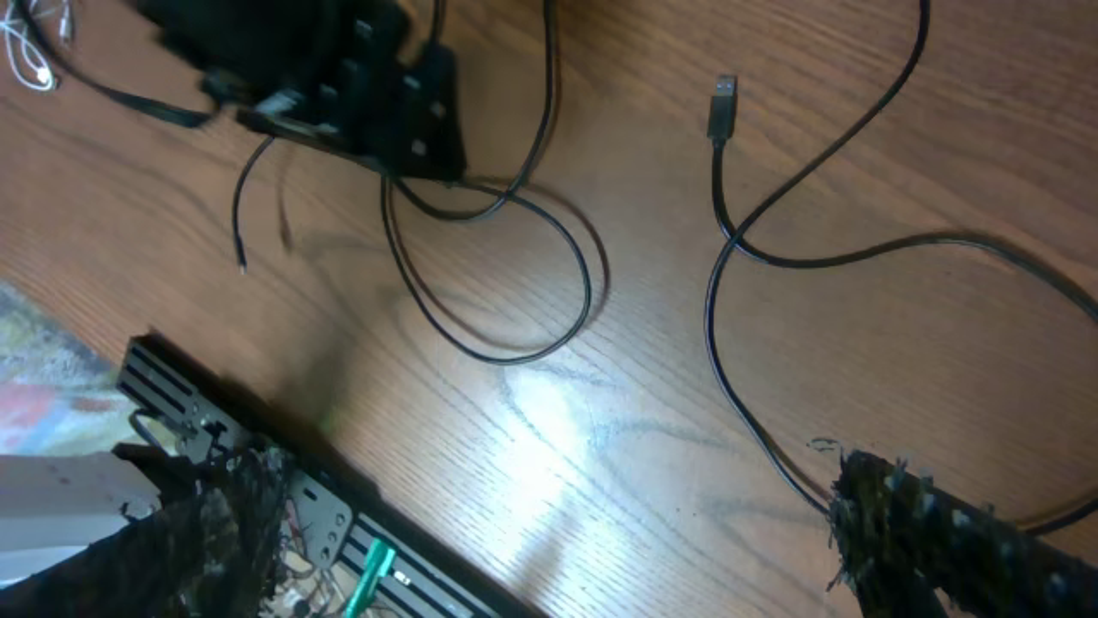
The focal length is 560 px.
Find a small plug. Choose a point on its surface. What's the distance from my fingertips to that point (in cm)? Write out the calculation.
Where the fingertips would meet: pixel (542, 511), depth ~ 9.5 cm
Small plug: pixel (723, 105), depth ~ 36.8 cm
Forward = object depth - fingertip depth = 36.8 - 9.5 = 27.3 cm
Right of the fingertips ~ 11.9 cm
Down from the fingertips ~ -16.8 cm
Distance = sqrt(forward**2 + right**2 + down**2) = sqrt(27.3**2 + 11.9**2 + (-16.8)**2) = 34.2 cm
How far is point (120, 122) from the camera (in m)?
0.558
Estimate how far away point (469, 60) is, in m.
0.429
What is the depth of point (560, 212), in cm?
41.5
